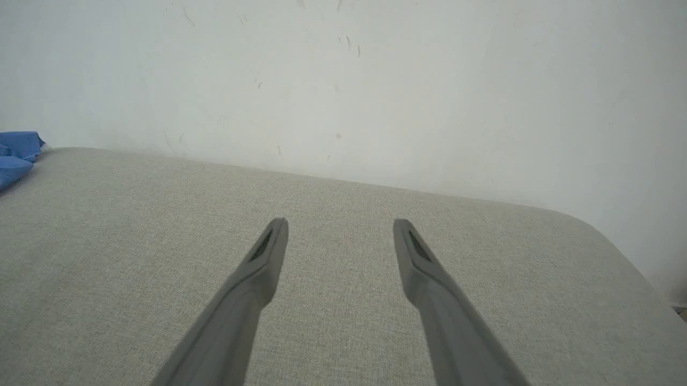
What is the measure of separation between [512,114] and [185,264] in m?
0.53

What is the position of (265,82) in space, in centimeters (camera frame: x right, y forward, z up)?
(-14.4, 48.2, 23.9)

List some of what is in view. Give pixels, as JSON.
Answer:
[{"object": "garment", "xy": [15, 155]}]

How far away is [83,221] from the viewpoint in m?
0.31

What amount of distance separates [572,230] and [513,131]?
0.19 metres

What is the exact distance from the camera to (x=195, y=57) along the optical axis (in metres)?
0.48

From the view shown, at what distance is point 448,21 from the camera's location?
1.261ft

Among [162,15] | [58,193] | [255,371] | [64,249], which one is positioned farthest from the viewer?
[162,15]

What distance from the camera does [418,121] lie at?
1.562ft

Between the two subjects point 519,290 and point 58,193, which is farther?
point 58,193

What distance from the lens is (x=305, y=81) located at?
46.9cm

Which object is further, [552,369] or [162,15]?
[162,15]

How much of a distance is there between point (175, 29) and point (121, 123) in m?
0.28

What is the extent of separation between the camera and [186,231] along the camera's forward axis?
1.002 feet

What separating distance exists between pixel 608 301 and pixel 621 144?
334 millimetres

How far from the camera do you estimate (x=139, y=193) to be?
0.37 metres

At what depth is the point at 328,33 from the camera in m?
0.42

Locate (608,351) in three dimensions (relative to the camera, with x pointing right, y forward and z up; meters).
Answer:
(0.242, 0.224, -0.128)
